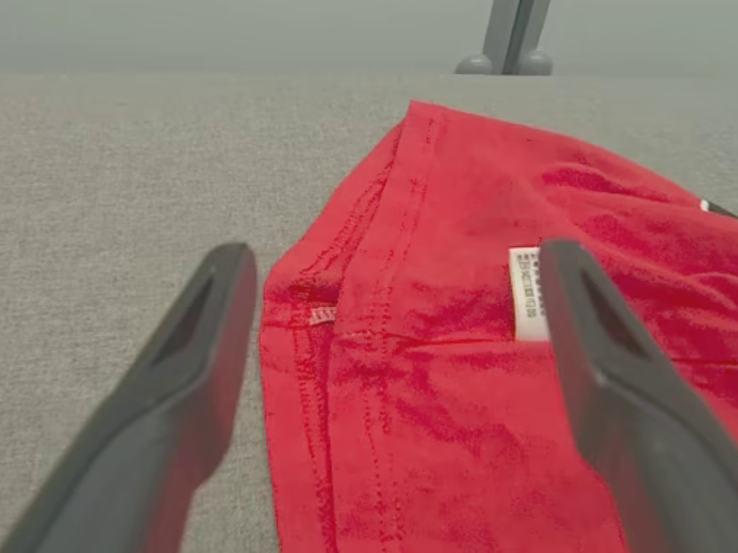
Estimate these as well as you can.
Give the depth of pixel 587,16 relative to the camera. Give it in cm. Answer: 72.4cm
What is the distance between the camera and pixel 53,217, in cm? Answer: 28.4cm
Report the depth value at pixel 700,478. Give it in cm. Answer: 6.7cm
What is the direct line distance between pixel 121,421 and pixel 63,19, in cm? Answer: 64.6cm
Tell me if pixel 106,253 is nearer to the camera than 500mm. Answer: yep
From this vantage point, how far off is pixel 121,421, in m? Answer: 0.078m
